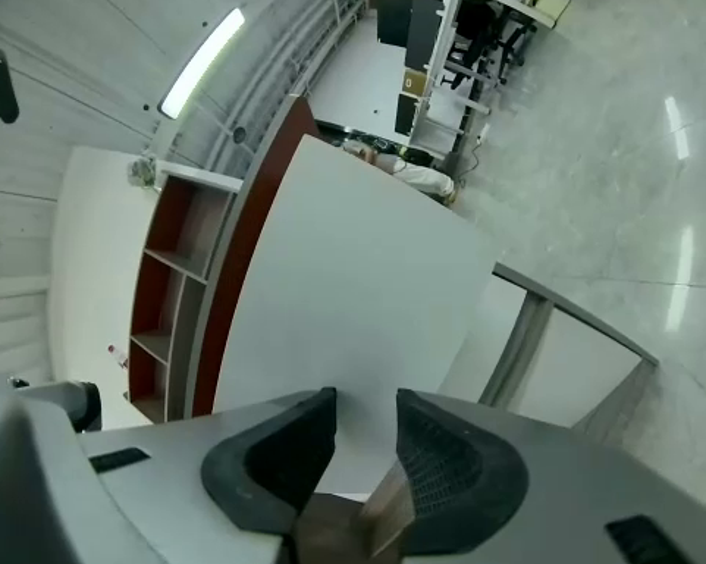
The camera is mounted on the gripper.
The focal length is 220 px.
The spot at x=172, y=144 lies at roughly 165 cm from the camera.
distance from the spot at x=457, y=174 to the spot at x=435, y=118 is roughly 130 cm
From where the picture was taken, the spot at x=435, y=118 is about 293 cm away.
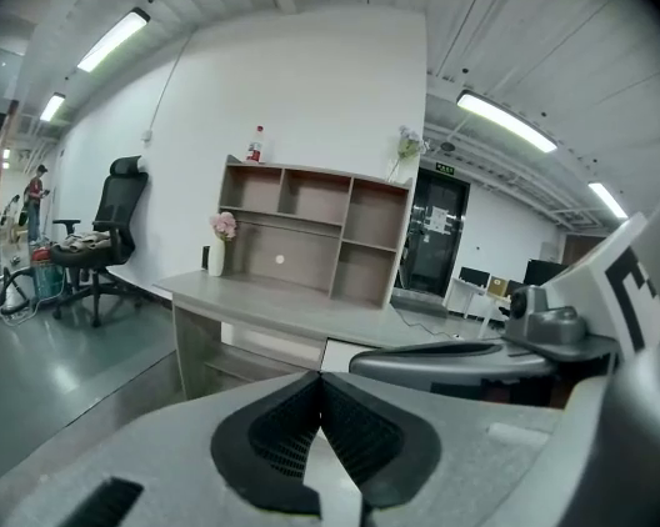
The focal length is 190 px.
The spot at x=400, y=321 lies at roughly 72 cm from the camera.
distance from the spot at x=196, y=132 to the spot at x=400, y=321 is roughly 160 cm
From where the picture was taken, the spot at x=204, y=309 is about 59 cm away.
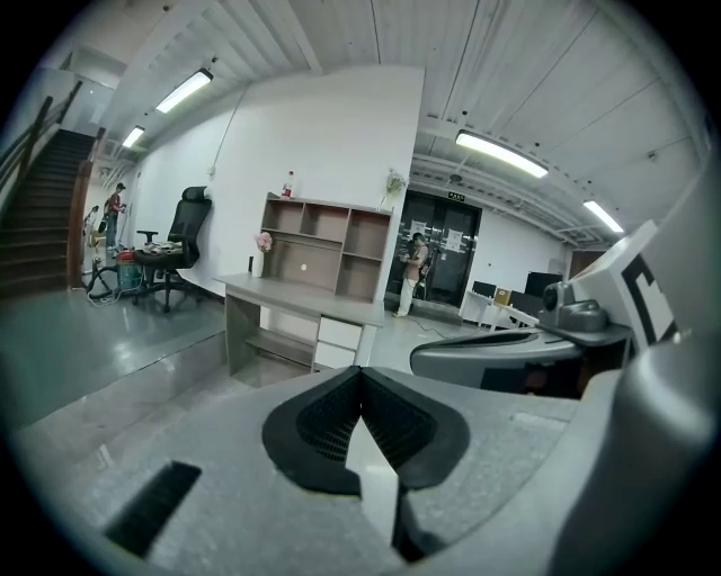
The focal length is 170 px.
The spot at x=446, y=223 lies at roughly 348 cm from the camera.
distance from the spot at x=248, y=187 to the spot at x=446, y=223 is roughly 372 cm
From where the picture was taken, the spot at x=495, y=152 is about 126 cm away.
